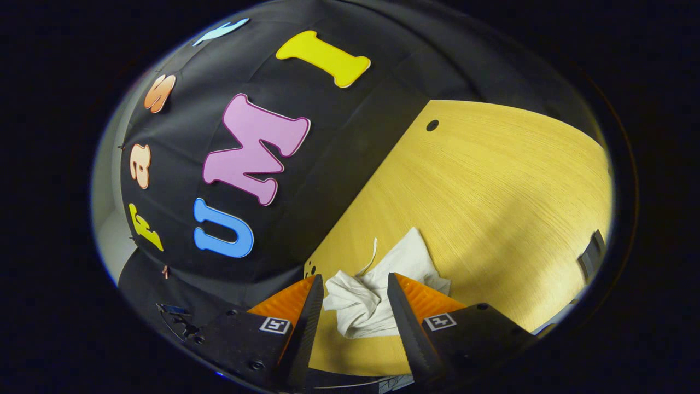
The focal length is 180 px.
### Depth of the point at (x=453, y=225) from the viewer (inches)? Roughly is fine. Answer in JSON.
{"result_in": 12}

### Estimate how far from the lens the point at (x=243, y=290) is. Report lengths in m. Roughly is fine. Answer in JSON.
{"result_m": 0.75}

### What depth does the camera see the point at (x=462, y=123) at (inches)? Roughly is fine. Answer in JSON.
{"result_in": 16}

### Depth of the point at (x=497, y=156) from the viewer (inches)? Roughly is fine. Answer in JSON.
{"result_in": 11}

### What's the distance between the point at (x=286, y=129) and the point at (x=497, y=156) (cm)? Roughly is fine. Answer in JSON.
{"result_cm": 56}

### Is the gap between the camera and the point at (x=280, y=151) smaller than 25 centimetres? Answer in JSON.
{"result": false}

